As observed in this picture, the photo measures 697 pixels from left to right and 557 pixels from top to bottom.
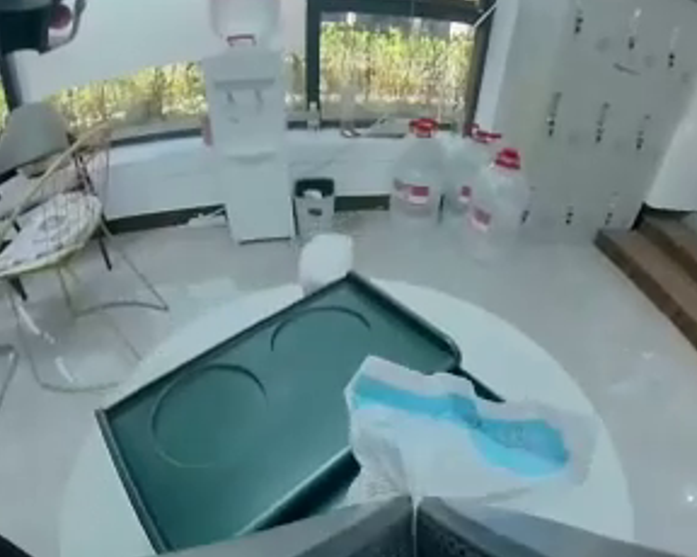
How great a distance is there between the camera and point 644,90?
4.662 feet

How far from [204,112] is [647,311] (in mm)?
2741

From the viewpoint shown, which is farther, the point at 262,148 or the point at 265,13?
the point at 262,148

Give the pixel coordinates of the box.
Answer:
(243,422)

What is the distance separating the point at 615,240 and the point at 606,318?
26.09 inches

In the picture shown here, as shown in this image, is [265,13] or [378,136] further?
[378,136]

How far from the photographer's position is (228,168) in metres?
1.71

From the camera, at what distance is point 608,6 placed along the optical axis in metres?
1.19

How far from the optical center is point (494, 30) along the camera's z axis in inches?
72.46

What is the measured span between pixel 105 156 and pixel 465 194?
6.727 feet

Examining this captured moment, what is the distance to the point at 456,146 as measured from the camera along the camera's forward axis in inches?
73.29

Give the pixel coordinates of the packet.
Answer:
(458,427)

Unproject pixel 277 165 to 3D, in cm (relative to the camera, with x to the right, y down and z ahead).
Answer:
(-34.3, -53.1, 173.6)

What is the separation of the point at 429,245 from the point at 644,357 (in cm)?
121.1

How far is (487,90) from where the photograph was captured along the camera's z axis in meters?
2.01

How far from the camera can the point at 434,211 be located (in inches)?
79.68

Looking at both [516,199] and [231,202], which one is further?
[231,202]

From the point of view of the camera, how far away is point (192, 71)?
6.605 feet

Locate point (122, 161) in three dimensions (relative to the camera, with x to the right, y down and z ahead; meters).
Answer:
(-1.265, -0.658, 1.919)
